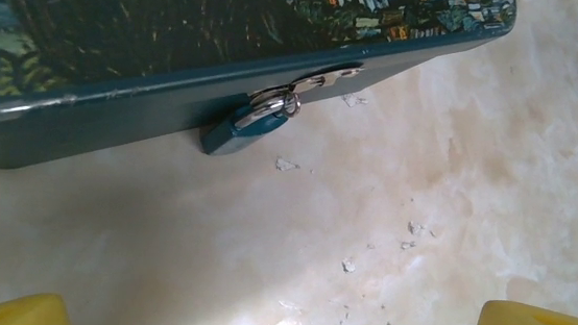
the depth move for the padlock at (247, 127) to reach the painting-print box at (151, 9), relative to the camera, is closer
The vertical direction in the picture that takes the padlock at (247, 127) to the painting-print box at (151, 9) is up.
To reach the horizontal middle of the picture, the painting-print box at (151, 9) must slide right.
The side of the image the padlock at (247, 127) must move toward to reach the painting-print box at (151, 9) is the left.
